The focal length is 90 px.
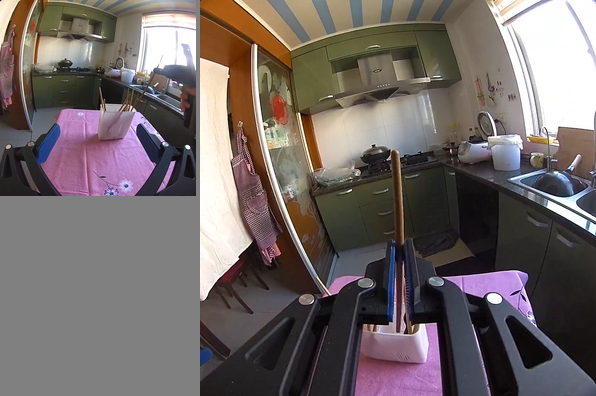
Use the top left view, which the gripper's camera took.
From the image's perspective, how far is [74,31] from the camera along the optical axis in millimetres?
1437

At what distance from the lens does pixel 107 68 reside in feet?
5.507

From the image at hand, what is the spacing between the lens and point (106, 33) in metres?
1.786

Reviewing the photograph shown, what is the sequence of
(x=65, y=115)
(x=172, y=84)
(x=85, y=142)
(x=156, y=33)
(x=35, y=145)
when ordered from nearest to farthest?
(x=35, y=145) < (x=85, y=142) < (x=65, y=115) < (x=172, y=84) < (x=156, y=33)

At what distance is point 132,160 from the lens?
0.294 m

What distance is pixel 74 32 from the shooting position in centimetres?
144.7

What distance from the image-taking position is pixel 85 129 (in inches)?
17.66

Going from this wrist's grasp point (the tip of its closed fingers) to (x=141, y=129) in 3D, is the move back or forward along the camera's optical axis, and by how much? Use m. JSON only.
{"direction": "back", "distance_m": 0.033}

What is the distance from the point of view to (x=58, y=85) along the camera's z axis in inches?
65.07

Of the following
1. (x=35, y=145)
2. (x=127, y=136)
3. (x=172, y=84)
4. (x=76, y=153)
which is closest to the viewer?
(x=35, y=145)

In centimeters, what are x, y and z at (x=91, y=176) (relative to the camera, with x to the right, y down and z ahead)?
(-2.3, 25.5, 22.3)

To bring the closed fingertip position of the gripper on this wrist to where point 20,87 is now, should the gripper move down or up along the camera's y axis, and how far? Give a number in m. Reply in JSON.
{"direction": "up", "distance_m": 0.166}

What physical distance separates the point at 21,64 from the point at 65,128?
0.992 m

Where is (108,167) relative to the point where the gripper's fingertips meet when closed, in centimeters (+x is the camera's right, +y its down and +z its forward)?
(3.9, 21.2, 13.0)

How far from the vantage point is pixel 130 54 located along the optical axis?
66.76 inches

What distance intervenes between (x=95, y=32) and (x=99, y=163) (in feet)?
8.143

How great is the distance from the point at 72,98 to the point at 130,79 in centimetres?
119.7

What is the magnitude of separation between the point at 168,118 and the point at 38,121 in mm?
1894

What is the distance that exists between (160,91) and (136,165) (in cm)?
121.3

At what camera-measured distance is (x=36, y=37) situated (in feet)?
4.157

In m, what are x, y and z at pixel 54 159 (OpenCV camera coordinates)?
(-0.156, 0.224, 0.255)

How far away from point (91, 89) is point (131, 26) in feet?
5.624

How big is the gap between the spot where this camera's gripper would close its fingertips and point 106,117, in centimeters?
21.5

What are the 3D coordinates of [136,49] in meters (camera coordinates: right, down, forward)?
(0.758, -0.955, 1.547)

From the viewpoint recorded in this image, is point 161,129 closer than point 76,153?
No

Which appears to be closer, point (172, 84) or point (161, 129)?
point (161, 129)
